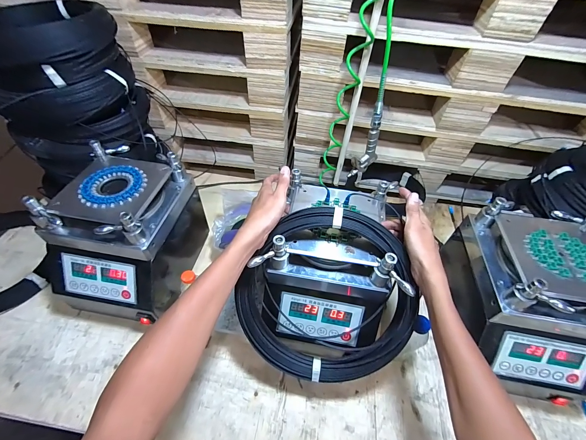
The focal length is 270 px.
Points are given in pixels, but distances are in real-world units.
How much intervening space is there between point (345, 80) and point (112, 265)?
751mm

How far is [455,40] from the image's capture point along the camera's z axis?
2.215 feet

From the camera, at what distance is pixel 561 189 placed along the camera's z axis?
2.253 feet

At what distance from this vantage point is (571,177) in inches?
26.33

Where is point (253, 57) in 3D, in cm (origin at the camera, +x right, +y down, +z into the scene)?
(-11.4, -47.2, 77.9)

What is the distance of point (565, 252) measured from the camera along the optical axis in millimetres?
465

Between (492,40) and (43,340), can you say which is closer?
(43,340)

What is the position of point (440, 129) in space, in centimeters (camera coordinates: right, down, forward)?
(46.0, -28.1, 83.7)

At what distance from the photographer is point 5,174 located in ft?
3.624

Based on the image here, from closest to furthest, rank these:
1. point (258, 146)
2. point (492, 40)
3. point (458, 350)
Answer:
point (458, 350), point (492, 40), point (258, 146)

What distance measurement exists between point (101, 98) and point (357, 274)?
2.489 feet

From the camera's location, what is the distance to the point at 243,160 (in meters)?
1.104

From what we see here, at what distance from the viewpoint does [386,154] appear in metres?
0.970

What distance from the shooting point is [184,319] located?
33.3 centimetres

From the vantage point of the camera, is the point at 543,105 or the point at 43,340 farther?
the point at 543,105

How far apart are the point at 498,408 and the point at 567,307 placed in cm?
23.0

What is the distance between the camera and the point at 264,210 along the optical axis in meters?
0.427

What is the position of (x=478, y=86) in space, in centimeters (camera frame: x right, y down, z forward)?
(51.4, -36.9, 74.1)

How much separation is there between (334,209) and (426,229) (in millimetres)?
146

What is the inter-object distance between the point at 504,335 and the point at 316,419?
37.8cm

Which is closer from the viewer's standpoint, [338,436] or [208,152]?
[338,436]

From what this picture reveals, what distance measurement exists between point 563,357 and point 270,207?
0.564 metres

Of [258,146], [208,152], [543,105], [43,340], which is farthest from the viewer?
[208,152]
